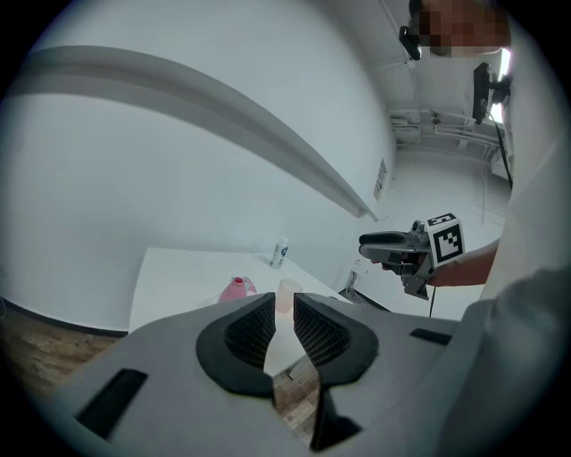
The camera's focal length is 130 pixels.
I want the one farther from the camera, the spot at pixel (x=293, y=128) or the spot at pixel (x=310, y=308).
The spot at pixel (x=293, y=128)
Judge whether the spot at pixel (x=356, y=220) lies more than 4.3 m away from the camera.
No
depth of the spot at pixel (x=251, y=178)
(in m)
0.704 m
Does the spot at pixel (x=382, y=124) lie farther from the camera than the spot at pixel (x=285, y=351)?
Yes
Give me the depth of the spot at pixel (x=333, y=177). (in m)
1.062 m
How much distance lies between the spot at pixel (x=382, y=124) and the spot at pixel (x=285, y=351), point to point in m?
2.322 m
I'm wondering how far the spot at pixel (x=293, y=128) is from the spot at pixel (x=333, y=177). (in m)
0.592 m
